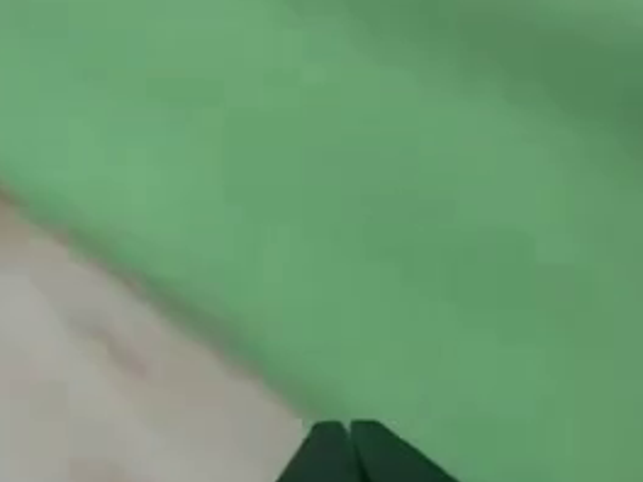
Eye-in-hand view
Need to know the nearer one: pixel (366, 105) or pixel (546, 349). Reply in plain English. The nearer one is pixel (546, 349).
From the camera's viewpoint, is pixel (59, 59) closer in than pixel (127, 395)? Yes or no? no
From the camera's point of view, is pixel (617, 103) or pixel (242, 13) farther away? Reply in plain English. That would be pixel (242, 13).
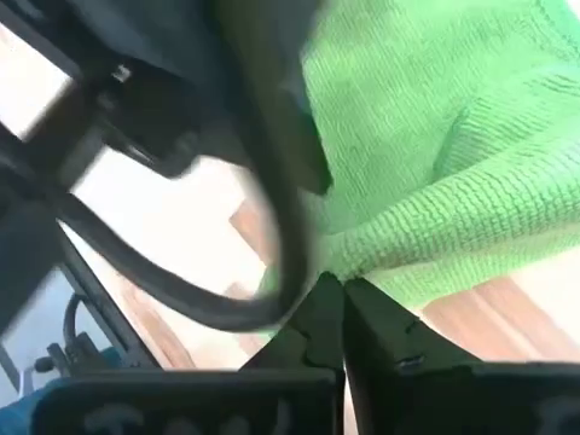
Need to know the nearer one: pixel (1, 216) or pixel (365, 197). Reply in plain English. The nearer one is pixel (1, 216).
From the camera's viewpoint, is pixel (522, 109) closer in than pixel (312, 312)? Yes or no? no
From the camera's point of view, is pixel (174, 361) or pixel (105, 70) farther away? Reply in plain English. That would be pixel (174, 361).
